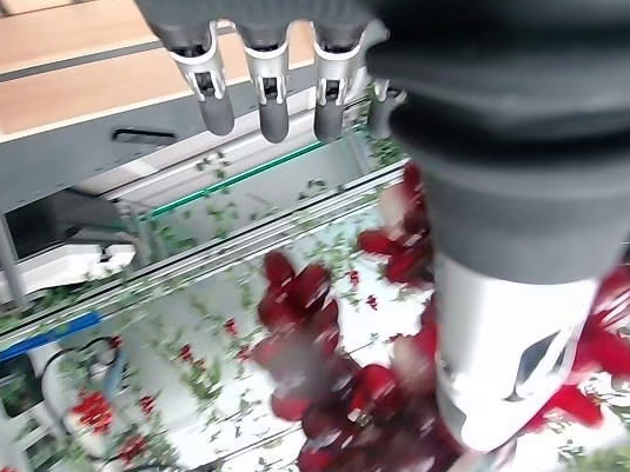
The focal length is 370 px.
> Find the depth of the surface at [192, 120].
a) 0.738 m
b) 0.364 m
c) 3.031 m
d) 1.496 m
a
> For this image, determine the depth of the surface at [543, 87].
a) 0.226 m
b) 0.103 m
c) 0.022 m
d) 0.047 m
d
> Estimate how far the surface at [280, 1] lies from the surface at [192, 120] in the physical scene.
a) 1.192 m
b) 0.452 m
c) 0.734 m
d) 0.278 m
c
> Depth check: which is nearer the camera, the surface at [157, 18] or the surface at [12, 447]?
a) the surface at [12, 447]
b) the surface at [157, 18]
b
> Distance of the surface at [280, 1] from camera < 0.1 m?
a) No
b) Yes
b
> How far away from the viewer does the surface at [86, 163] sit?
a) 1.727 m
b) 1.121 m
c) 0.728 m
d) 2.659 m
c
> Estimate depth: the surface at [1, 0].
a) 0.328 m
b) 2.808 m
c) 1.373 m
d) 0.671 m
a
